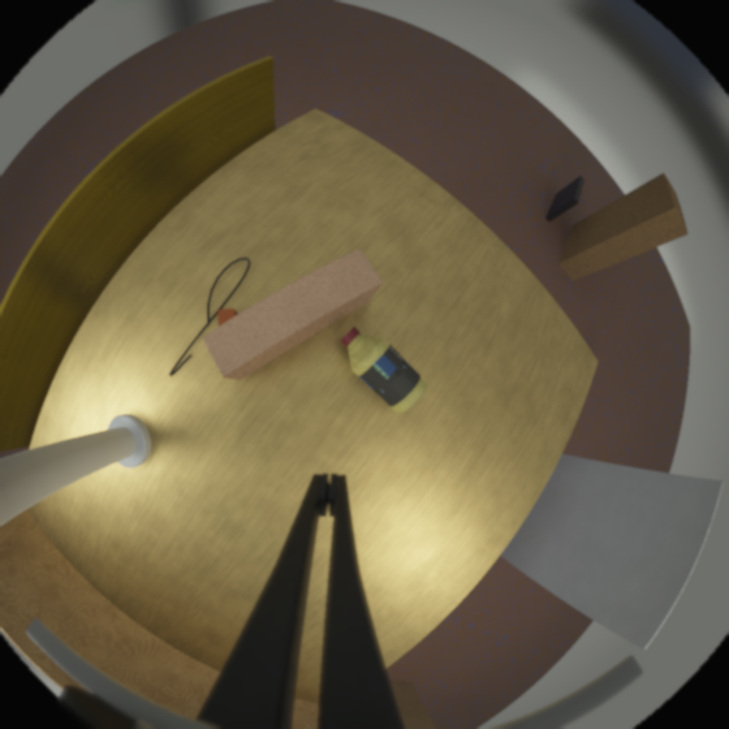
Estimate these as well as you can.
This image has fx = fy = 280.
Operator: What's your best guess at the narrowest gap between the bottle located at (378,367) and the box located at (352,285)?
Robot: 25 mm
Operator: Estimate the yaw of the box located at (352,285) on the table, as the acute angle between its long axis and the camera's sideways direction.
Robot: 33°
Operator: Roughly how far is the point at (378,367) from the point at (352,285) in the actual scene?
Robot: 114 mm
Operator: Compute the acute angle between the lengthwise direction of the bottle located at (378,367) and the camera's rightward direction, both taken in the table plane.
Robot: 43°
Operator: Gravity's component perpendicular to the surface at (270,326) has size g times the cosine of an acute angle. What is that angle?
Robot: 0°
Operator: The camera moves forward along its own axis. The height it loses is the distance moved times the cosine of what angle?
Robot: 13°
